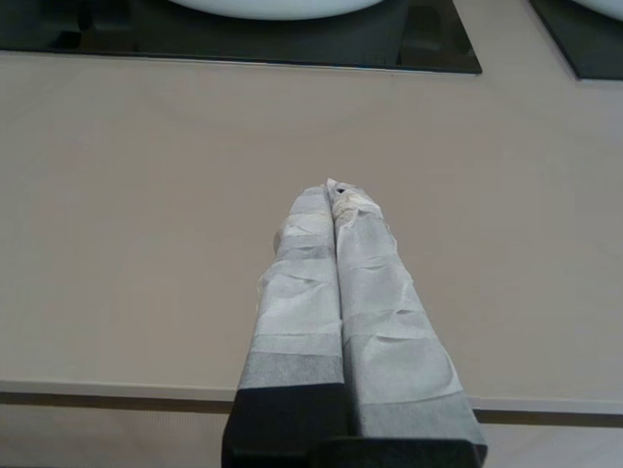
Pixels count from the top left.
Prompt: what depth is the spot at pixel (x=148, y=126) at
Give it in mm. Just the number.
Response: 318

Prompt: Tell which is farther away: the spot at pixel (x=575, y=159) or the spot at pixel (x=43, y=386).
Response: spot at pixel (x=575, y=159)

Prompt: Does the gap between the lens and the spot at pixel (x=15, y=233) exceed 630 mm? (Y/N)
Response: N.

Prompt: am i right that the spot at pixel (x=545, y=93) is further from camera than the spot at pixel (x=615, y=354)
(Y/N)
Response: Y.

